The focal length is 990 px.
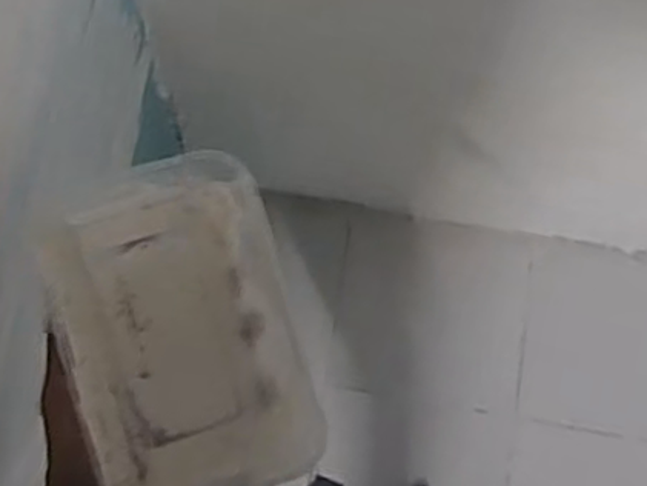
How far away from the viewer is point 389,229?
66.14 inches

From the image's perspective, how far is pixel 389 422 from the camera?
5.366 feet

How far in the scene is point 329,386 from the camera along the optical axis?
1577mm

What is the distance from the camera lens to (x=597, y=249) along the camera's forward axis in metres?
1.71

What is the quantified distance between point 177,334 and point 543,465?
1.22 meters

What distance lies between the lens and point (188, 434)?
547mm

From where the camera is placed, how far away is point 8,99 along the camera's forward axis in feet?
1.91

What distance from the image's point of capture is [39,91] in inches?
25.36

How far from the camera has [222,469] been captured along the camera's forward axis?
1.796ft

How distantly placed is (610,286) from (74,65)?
1.21 meters

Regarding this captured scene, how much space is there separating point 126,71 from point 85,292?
17.93 inches

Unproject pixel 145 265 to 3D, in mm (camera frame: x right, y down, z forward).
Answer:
(-99, 12, 546)

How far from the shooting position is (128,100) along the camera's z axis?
3.192 feet

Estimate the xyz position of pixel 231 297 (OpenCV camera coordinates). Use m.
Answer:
(-0.053, 0.031, 0.564)

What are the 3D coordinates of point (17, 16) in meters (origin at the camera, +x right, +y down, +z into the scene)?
(-0.179, -0.133, 0.562)

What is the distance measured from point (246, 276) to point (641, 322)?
1311mm
